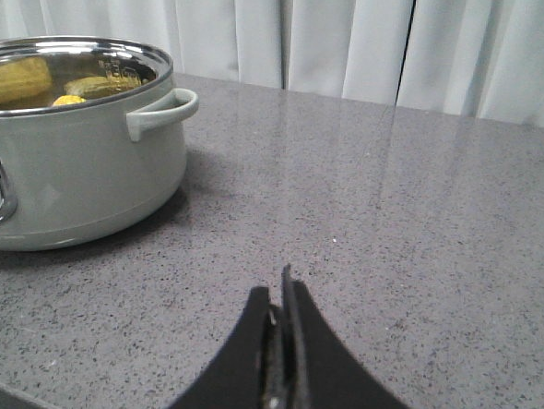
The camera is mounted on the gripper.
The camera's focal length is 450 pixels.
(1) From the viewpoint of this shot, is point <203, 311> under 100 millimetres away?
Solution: no
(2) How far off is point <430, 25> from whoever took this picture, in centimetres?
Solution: About 67.2 centimetres from the camera.
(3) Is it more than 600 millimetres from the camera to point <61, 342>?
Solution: no
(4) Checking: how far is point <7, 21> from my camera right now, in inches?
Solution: Point <7, 21> sits about 37.3 inches away.
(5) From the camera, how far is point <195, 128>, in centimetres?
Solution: Around 65.0 centimetres.
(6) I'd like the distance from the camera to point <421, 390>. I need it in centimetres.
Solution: It's roughly 29.6 centimetres from the lens.
